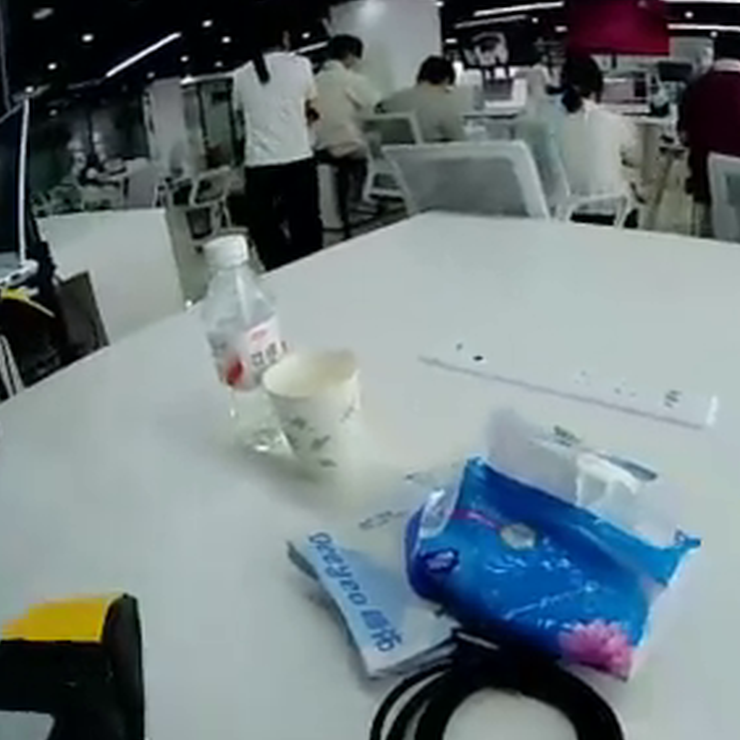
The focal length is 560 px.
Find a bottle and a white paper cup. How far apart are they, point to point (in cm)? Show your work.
Bottle: pixel (240, 318), depth ≈ 40.7 cm
White paper cup: pixel (329, 444), depth ≈ 39.5 cm
Offset across the image ≈ 11.9 cm
Depth offset = 40.7 − 39.5 = 1.2 cm
Straight-line distance = √(offset across the image² + depth offset²) = √(11.9² + 1.2²) = 12.0 cm
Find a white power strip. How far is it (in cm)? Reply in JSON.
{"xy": [665, 405], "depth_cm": 46.9}
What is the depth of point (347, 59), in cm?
333.6
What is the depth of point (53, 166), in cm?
430.4
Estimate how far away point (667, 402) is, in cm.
47.2
